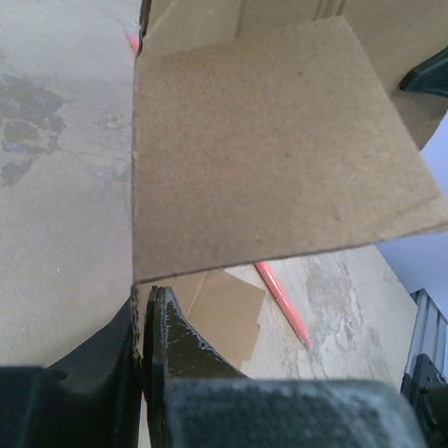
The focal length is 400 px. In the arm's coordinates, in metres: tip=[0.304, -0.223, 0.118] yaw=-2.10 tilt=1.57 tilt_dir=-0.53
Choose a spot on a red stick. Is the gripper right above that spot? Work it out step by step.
Red stick: at (288, 315)
Where the gripper would land: (37, 380)
Error right in the image: about 0.234 m
Error up in the image: about 0.117 m
Image right, in the arm's axes = (cos(yaw), sin(yaw)) = (cos(-2.10), sin(-2.10)) = (-0.505, -0.863)
Image up, in the arm's axes = (-sin(yaw), cos(yaw)) = (0.863, -0.505)
Move = error right * image right + error up * image up = 0.234 * (-0.505, -0.863) + 0.117 * (0.863, -0.505) = (-0.017, -0.261) m
New position = tip + move = (0.304, -0.223) + (-0.017, -0.261) = (0.287, -0.484) m
Length of the move = sqrt((-0.017)^2 + (-0.261)^2) = 0.262 m
Lined up (within 0.02 m)? 0.262 >= 0.02, so no
